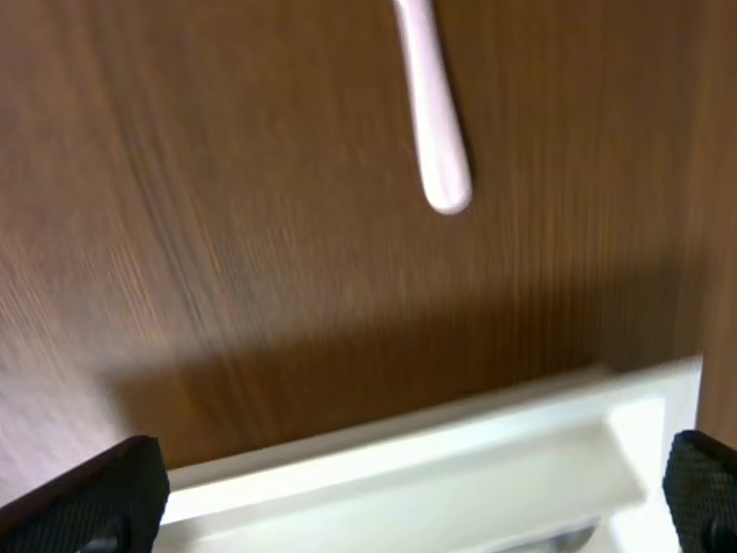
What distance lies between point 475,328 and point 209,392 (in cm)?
14.5

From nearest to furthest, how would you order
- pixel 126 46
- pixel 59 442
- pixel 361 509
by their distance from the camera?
pixel 126 46, pixel 59 442, pixel 361 509

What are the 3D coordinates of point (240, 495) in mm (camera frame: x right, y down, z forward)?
(-59, 102, 252)

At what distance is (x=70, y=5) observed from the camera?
8.33 inches

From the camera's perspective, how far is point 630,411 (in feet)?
0.947

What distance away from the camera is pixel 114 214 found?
0.805 feet

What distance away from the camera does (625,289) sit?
0.940ft

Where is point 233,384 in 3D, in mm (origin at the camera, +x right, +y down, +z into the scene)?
(-70, 56, 286)

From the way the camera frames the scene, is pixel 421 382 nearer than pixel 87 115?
No

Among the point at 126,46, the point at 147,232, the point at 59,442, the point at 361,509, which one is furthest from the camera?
the point at 361,509

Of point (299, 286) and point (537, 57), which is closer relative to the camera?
point (537, 57)

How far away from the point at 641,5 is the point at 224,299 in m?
0.238

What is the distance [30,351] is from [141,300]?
0.059m

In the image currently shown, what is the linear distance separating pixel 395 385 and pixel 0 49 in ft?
0.754

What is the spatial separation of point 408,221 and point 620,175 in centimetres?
11.2

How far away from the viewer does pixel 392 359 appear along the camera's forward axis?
0.290m

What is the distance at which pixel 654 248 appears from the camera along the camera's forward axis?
0.278 m

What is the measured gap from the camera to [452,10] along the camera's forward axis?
0.730ft

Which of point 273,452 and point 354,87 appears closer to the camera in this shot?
point 354,87

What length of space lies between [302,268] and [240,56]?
0.321 ft

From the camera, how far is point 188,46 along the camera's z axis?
0.722ft

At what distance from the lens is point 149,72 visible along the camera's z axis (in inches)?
8.78

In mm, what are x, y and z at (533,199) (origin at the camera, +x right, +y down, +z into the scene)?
(84, -39, 260)
